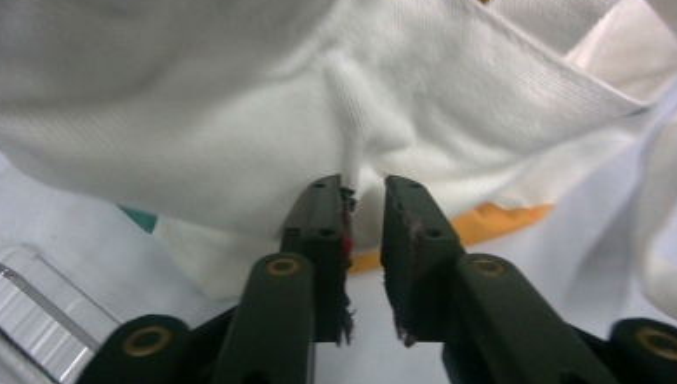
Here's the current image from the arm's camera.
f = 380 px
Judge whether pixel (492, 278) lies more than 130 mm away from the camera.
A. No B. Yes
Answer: A
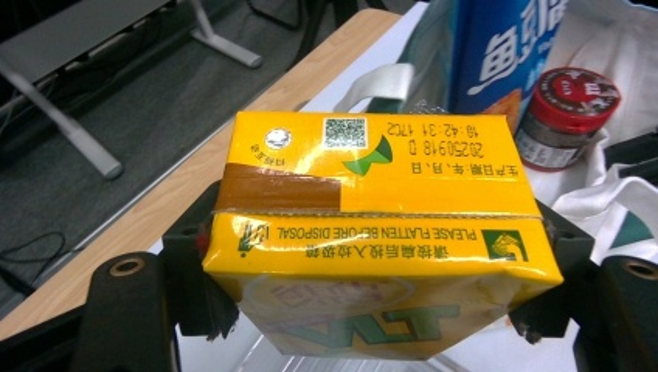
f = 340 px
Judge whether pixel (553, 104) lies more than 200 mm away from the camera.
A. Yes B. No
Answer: A
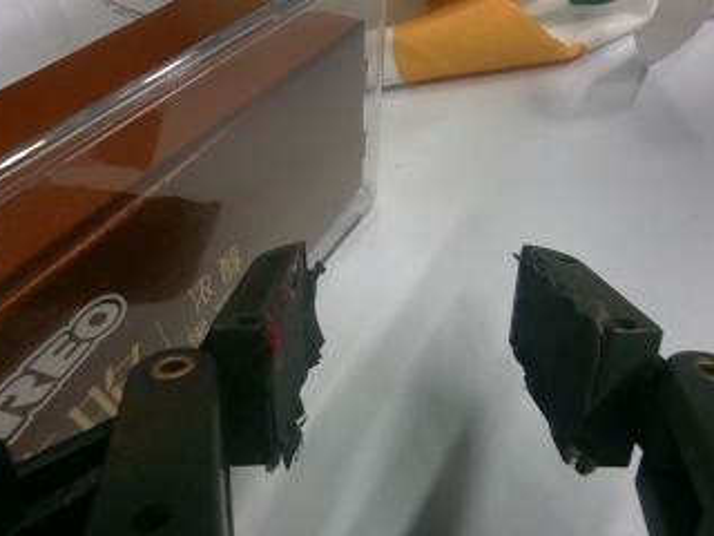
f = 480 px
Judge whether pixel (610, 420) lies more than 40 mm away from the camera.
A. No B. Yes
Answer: B
